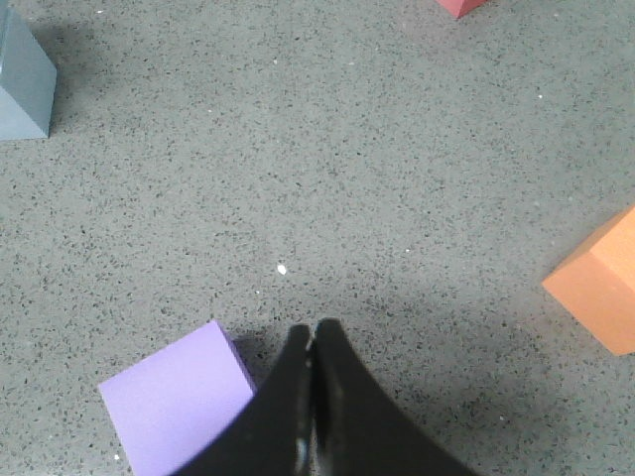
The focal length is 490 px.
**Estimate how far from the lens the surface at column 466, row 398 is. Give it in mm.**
around 289 millimeters

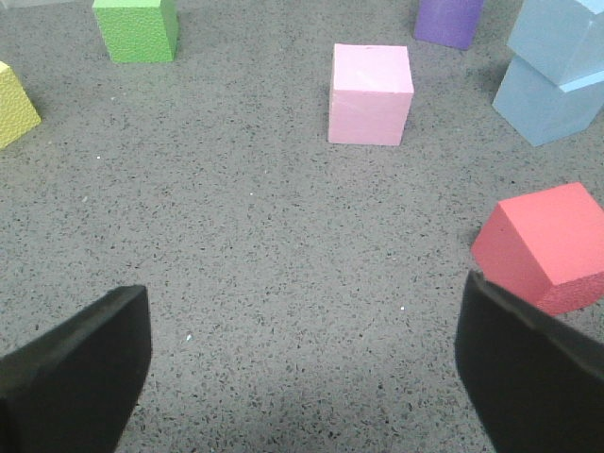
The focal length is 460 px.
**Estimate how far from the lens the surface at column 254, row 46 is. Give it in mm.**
around 488 millimeters

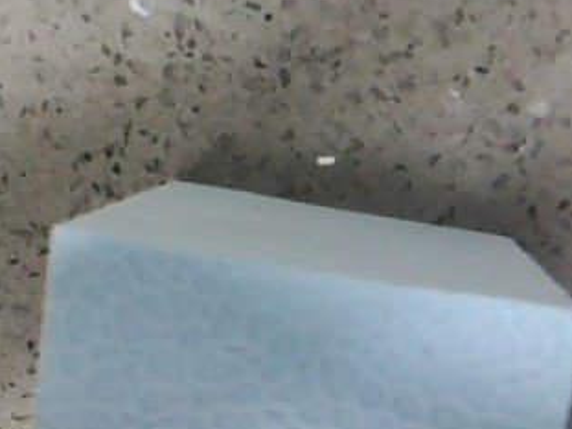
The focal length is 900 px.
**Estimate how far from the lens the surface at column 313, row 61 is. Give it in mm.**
around 156 millimeters

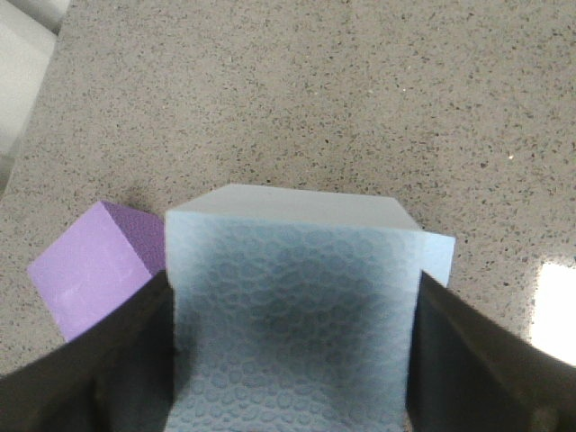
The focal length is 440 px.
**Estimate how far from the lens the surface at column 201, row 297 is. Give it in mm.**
around 98 millimeters

